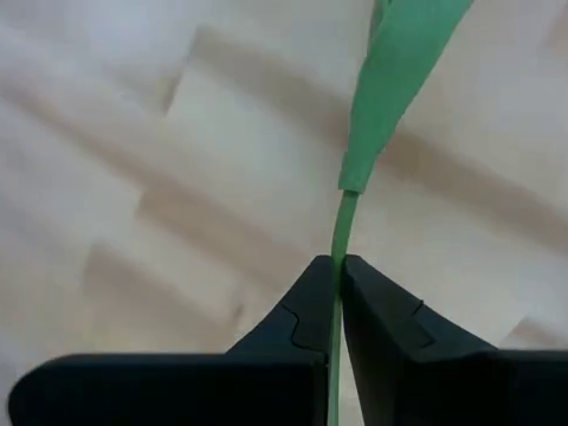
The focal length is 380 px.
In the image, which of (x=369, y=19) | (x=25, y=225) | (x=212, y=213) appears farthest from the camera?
(x=25, y=225)

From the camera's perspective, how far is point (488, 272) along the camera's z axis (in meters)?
0.154

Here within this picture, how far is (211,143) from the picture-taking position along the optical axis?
184mm

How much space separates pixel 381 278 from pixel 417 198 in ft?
0.261

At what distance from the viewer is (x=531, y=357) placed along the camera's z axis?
3.4 centimetres

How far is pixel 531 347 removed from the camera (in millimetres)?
155

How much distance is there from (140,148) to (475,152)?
0.156m

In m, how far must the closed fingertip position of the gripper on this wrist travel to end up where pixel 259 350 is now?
0.054

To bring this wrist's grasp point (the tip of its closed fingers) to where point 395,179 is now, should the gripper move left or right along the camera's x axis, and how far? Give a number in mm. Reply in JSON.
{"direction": "right", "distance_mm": 29}

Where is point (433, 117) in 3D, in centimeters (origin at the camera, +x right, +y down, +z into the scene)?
(5.9, -3.7, 14.7)

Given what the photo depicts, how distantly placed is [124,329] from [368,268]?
0.623 feet

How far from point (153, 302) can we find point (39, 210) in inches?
3.48

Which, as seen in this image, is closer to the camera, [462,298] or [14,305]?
[462,298]

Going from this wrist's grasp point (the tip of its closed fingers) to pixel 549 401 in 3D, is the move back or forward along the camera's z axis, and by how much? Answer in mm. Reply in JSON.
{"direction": "back", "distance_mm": 74}

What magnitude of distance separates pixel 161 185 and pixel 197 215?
0.024 m

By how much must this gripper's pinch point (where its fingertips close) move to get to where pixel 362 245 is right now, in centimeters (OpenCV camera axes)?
(1.8, -0.3, 6.2)

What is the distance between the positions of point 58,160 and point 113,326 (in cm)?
10.1

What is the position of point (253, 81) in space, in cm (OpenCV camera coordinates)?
(-1.3, -5.8, 16.9)

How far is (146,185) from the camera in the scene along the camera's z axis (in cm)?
20.3

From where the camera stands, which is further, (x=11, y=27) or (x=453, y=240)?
(x=11, y=27)

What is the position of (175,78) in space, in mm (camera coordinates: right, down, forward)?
(-50, -63, 182)

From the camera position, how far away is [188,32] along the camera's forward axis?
0.174 metres

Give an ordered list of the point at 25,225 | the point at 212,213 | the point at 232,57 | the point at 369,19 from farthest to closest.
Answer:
the point at 25,225, the point at 212,213, the point at 232,57, the point at 369,19

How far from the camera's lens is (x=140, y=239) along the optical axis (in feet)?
0.700

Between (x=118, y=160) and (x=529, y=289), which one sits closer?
(x=529, y=289)

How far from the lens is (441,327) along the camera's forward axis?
65 millimetres

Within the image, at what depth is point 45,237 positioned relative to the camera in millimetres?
238
